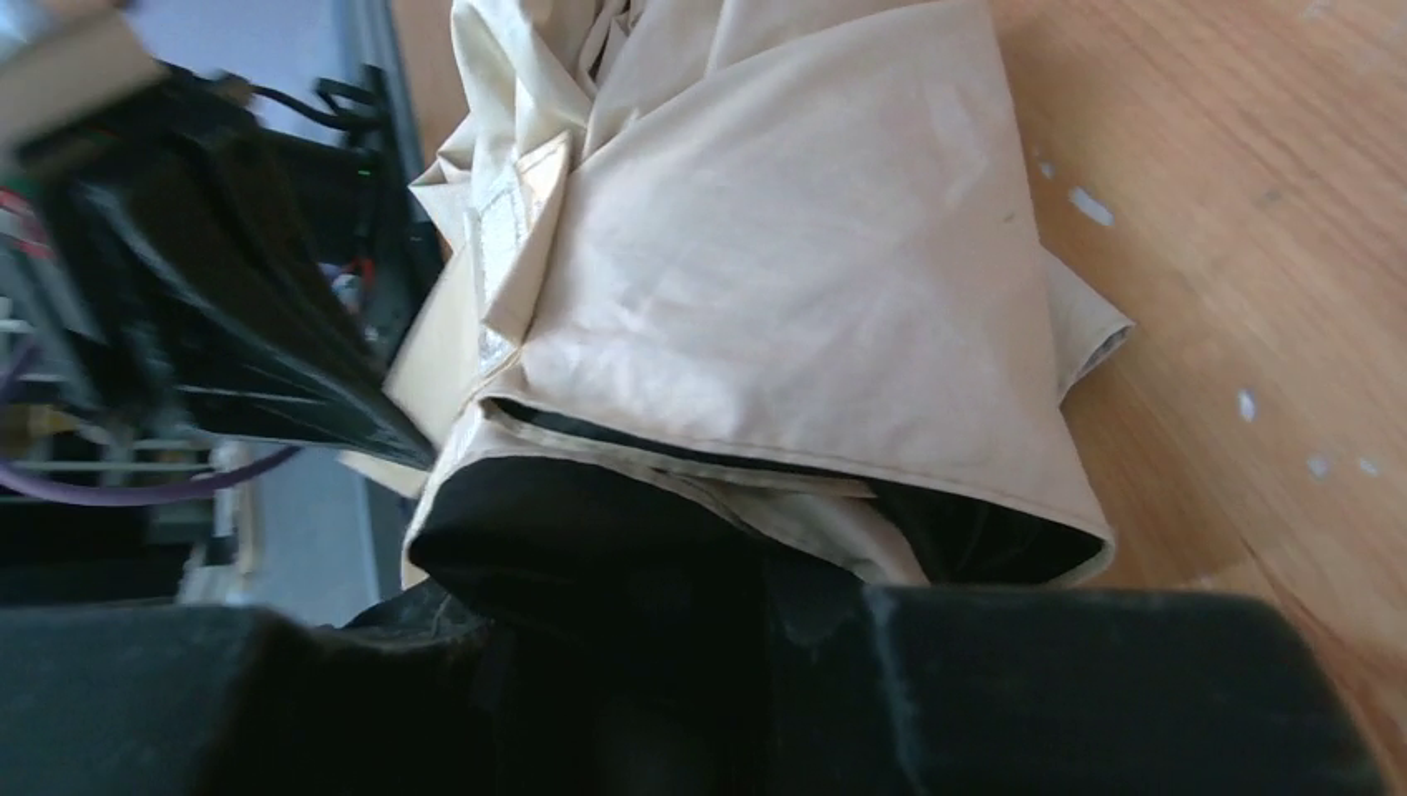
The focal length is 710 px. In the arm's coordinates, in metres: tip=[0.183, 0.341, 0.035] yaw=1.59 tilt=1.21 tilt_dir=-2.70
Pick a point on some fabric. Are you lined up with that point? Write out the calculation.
Fabric: at (793, 324)
Where the gripper would land if lowered vertically: (751, 481)
Offset right in the picture ≈ 0.058 m
Offset up in the picture ≈ 0.018 m
Picture right, in the arm's axes = (cos(yaw), sin(yaw)) = (cos(1.59), sin(1.59)) = (-0.019, 1.000)
Picture up, in the arm's axes = (-sin(yaw), cos(yaw)) = (-1.000, -0.019)
Move = offset right × picture right + offset up × picture up = 0.058 × (-0.019, 1.000) + 0.018 × (-1.000, -0.019) = (-0.019, 0.058) m
New position = tip + move = (0.183, 0.341) + (-0.019, 0.058) = (0.164, 0.399) m
Distance to move = √((-0.019)² + 0.058²) = 0.061 m
Lined up (within 0.02 m)? 0.061 ≥ 0.02, so no
